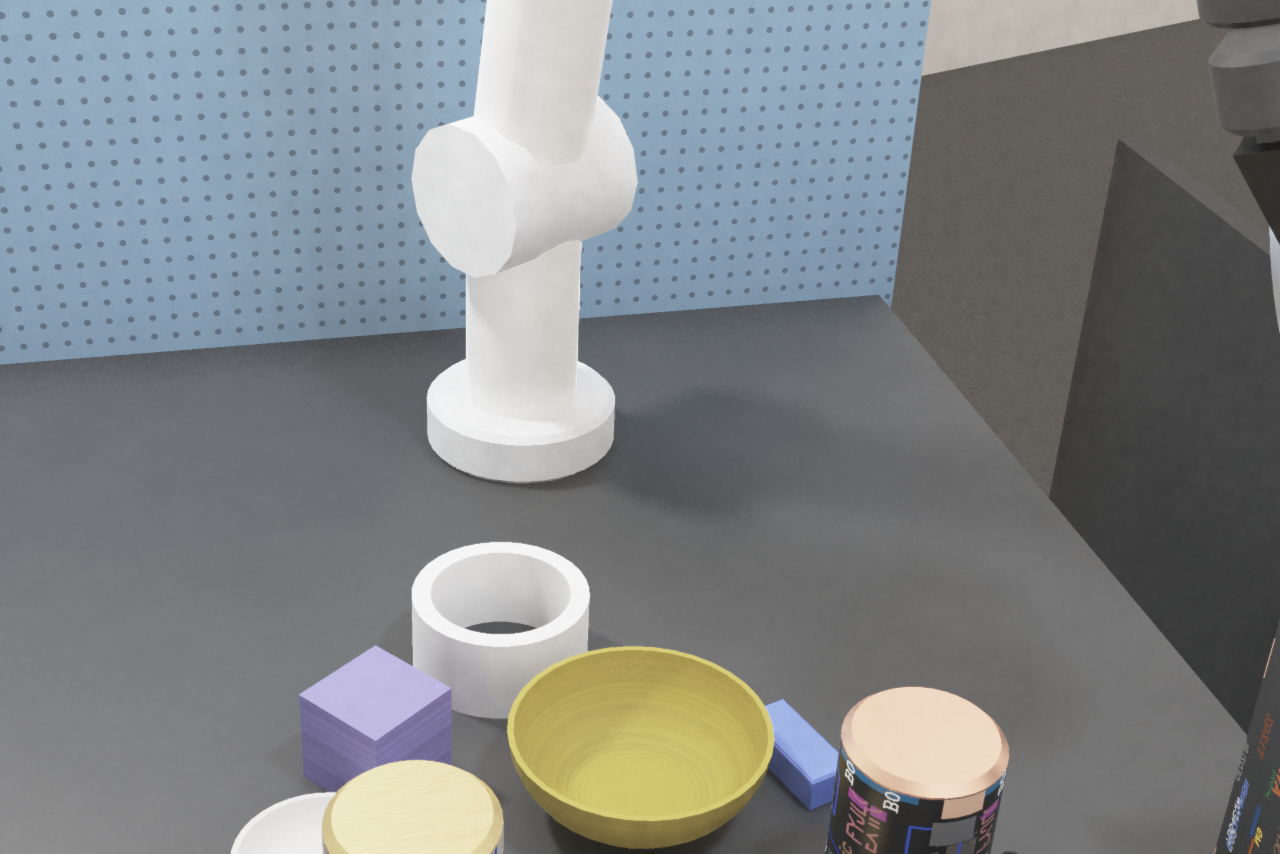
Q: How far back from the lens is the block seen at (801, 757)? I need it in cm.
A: 91.9
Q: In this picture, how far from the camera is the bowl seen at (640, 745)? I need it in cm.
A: 94.4
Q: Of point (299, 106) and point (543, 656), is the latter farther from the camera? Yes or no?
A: No.
